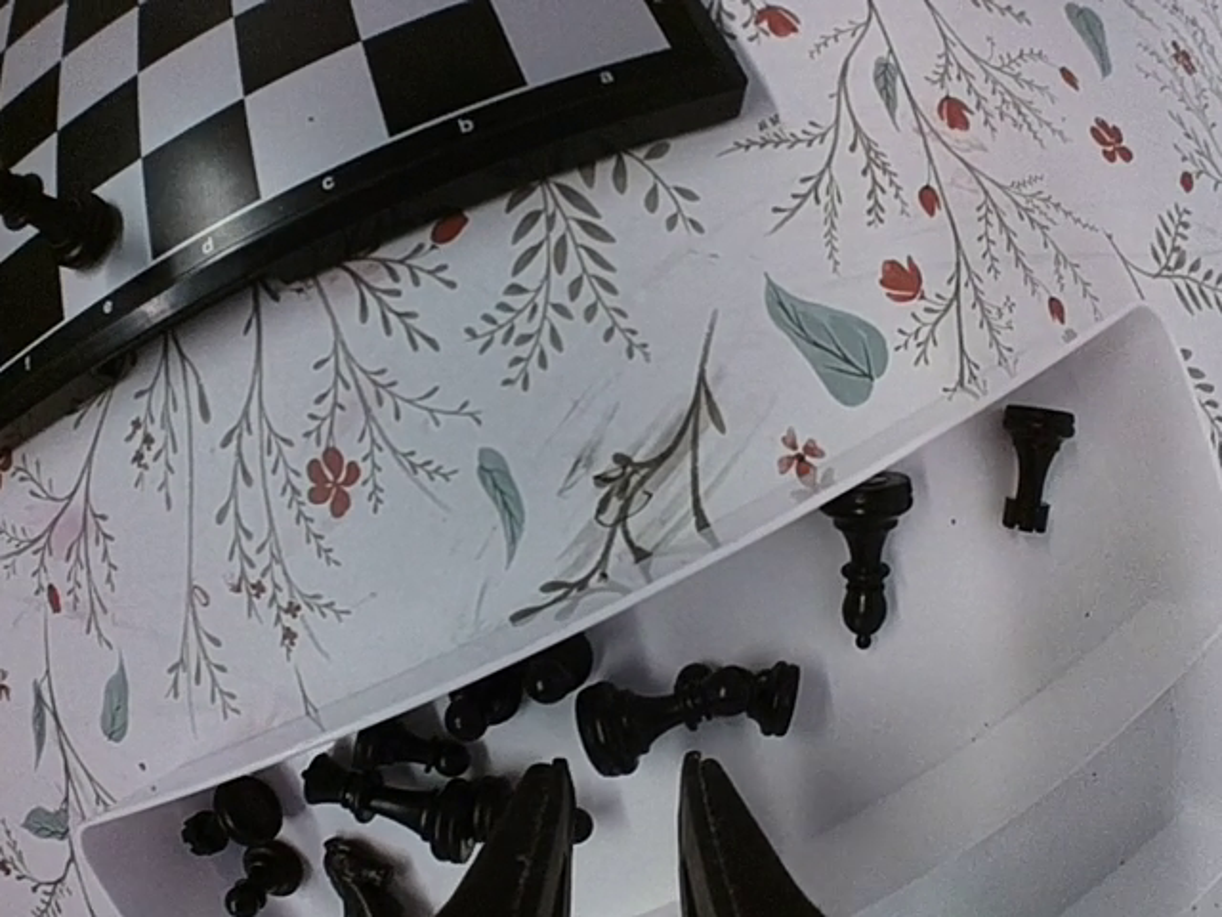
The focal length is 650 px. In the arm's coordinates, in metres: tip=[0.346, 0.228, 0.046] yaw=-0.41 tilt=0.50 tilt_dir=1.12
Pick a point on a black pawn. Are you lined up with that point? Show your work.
Black pawn: pixel (621, 725)
Spot straight below the gripper: (619, 740)
Offset right in the image ≈ 0.001 m
Offset up in the image ≈ 0.003 m
Image right, in the arm's axes = (cos(yaw), sin(yaw)) = (cos(-0.41), sin(-0.41)) = (0.917, -0.399)
Image up, in the arm's axes = (-sin(yaw), cos(yaw)) = (0.399, 0.917)
Move = offset right × image right + offset up × image up = 0.001 × (0.917, -0.399) + 0.003 × (0.399, 0.917) = (0.002, 0.002) m
New position = tip + move = (0.346, 0.228) + (0.002, 0.002) = (0.348, 0.230) m
Length of the move = √(0.002² + 0.002²) = 0.003 m
Lined up (within 0.02 m)? 0.003 < 0.02, so yes
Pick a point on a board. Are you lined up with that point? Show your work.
Board: pixel (249, 128)
Spot straight below the gripper: (619, 740)
Offset right in the image ≈ -0.082 m
Offset up in the image ≈ 0.131 m
Image right, in the arm's axes = (cos(yaw), sin(yaw)) = (cos(-0.41), sin(-0.41)) = (0.917, -0.399)
Image up, in the arm's axes = (-sin(yaw), cos(yaw)) = (0.399, 0.917)
Move = offset right × image right + offset up × image up = -0.082 × (0.917, -0.399) + 0.131 × (0.399, 0.917) = (-0.023, 0.153) m
New position = tip + move = (0.346, 0.228) + (-0.023, 0.153) = (0.323, 0.381) m
Length of the move = √((-0.023)² + 0.153²) = 0.155 m
Lined up (within 0.02 m)? 0.155 ≥ 0.02, so no
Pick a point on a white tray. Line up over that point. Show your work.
White tray: pixel (1016, 759)
Spot straight below the gripper: (619, 740)
Offset right in the image ≈ 0.090 m
Offset up in the image ≈ -0.017 m
Image right, in the arm's axes = (cos(yaw), sin(yaw)) = (cos(-0.41), sin(-0.41)) = (0.917, -0.399)
Image up, in the arm's axes = (-sin(yaw), cos(yaw)) = (0.399, 0.917)
Move = offset right × image right + offset up × image up = 0.090 × (0.917, -0.399) + (-0.017) × (0.399, 0.917) = (0.076, -0.051) m
New position = tip + move = (0.346, 0.228) + (0.076, -0.051) = (0.422, 0.177) m
Length of the move = √(0.076² + (-0.051)²) = 0.092 m
Lined up to begin with (within 0.02 m)? 0.092 ≥ 0.02, so no
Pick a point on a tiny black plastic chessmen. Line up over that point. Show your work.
Tiny black plastic chessmen: pixel (1037, 430)
Spot straight below the gripper: (619, 740)
Offset right in the image ≈ 0.093 m
Offset up in the image ≈ 0.057 m
Image right, in the arm's axes = (cos(yaw), sin(yaw)) = (cos(-0.41), sin(-0.41)) = (0.917, -0.399)
Image up, in the arm's axes = (-sin(yaw), cos(yaw)) = (0.399, 0.917)
Move = offset right × image right + offset up × image up = 0.093 × (0.917, -0.399) + 0.057 × (0.399, 0.917) = (0.108, 0.015) m
New position = tip + move = (0.346, 0.228) + (0.108, 0.015) = (0.454, 0.243) m
Length of the move = √(0.108² + 0.015²) = 0.109 m
Lined up to begin with (within 0.02 m)? 0.109 ≥ 0.02, so no
